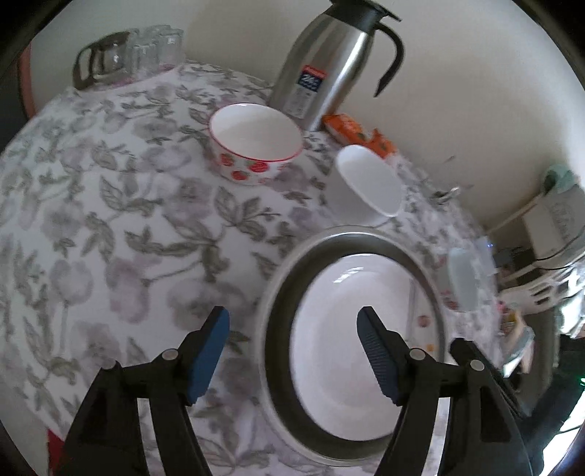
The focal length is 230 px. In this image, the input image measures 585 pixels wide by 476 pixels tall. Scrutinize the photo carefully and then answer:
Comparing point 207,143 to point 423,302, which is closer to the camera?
point 423,302

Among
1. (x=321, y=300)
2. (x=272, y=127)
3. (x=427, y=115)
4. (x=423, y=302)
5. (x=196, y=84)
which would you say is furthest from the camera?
(x=427, y=115)

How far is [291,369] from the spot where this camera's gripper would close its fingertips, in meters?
0.050

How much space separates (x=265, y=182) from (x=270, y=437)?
292 millimetres

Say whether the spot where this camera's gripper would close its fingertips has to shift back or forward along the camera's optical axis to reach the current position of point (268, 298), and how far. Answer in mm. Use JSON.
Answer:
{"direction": "forward", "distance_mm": 28}

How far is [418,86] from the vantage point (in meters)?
0.343

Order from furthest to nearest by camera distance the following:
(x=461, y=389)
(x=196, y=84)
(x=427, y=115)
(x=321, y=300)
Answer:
(x=427, y=115) → (x=196, y=84) → (x=321, y=300) → (x=461, y=389)

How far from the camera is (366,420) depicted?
149mm

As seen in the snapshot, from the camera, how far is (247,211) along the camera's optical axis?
24.9cm

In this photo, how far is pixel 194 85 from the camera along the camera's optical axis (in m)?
0.315

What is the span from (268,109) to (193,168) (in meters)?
0.126

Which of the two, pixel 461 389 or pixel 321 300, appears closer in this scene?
pixel 461 389

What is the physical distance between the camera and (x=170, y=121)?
261mm

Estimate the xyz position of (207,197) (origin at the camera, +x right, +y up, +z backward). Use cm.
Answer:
(-9.6, 6.2, -23.8)

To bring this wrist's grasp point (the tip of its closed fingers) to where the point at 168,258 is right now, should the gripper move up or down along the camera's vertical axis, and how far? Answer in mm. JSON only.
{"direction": "up", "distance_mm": 29}

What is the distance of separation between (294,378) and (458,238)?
513mm

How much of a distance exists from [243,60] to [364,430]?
66.8 cm

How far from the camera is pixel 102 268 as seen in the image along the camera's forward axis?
16.3 centimetres

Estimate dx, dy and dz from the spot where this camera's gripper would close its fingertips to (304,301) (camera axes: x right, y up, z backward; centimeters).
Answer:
(1.0, -0.3, -3.9)

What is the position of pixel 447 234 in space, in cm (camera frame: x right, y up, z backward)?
(35.1, 4.0, -41.5)

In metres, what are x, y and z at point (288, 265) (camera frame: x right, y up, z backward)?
(-0.003, -0.011, -0.174)

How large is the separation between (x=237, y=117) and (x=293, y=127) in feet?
0.248

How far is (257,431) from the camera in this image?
160 mm

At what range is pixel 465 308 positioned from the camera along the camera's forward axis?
28.4cm

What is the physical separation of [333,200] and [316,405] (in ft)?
0.765

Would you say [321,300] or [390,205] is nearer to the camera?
[321,300]

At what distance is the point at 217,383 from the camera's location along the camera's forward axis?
0.556 feet
